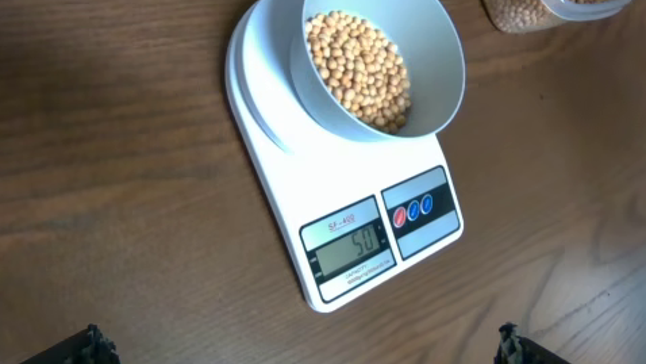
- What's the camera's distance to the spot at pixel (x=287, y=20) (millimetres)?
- I'd say 296 mm.
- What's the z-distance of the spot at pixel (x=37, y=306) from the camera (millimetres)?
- Roughly 230 mm from the viewpoint.
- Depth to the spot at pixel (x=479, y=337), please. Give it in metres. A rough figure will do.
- The camera is 0.37 m from the spot at pixel (x=479, y=337).
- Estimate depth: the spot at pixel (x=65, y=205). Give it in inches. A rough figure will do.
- 10 in or so.
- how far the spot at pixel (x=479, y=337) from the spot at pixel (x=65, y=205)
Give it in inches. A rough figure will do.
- Close to 13 in.
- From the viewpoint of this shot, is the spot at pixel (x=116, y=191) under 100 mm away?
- no
